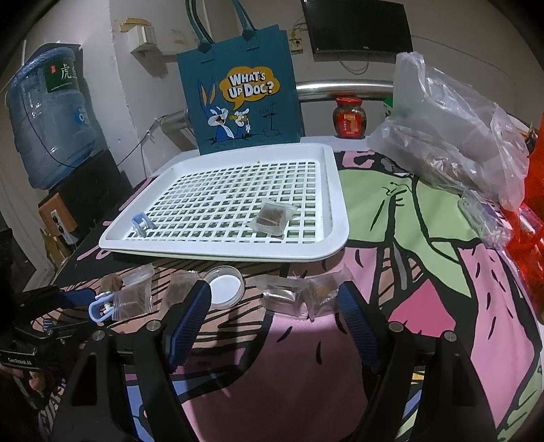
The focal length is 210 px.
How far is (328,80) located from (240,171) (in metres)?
0.359

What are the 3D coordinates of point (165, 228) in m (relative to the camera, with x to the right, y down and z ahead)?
(-0.144, 0.001, 0.251)

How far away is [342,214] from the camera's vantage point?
178 mm

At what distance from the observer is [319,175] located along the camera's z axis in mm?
292

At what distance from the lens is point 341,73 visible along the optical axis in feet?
3.789

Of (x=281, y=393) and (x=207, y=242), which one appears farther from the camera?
(x=207, y=242)

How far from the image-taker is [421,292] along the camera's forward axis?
136 mm

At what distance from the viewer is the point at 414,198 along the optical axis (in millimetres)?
228

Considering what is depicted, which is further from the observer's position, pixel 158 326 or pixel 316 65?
pixel 316 65

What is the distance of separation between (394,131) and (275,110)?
25.6 centimetres

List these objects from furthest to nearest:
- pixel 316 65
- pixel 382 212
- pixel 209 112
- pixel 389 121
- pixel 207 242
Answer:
1. pixel 316 65
2. pixel 209 112
3. pixel 389 121
4. pixel 382 212
5. pixel 207 242

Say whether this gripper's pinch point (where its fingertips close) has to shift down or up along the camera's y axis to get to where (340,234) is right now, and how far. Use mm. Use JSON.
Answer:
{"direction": "up", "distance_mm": 32}

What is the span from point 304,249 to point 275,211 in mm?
66

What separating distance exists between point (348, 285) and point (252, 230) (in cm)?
13.1

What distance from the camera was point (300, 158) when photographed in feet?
1.130

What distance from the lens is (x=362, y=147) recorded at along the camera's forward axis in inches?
16.01

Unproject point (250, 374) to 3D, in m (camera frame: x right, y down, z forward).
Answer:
(-0.016, 0.100, 0.118)

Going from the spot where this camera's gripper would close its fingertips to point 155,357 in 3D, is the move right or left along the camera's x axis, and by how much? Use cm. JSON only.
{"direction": "left", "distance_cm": 4.2}

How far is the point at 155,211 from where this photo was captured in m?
0.295

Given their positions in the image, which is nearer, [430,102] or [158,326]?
[158,326]

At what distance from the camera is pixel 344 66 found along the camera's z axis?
1.107 m

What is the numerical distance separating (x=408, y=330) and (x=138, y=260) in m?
0.285

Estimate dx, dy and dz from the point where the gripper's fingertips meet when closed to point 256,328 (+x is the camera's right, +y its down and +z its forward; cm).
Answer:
(-1.4, 4.0, 1.7)

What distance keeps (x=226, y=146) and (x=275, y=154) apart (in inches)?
7.57

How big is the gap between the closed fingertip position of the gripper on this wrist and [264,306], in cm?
4.0

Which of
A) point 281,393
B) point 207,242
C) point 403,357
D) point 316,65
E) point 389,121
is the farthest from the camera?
point 316,65

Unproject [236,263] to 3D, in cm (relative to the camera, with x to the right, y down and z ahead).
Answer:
(-3.6, 3.5, 20.2)
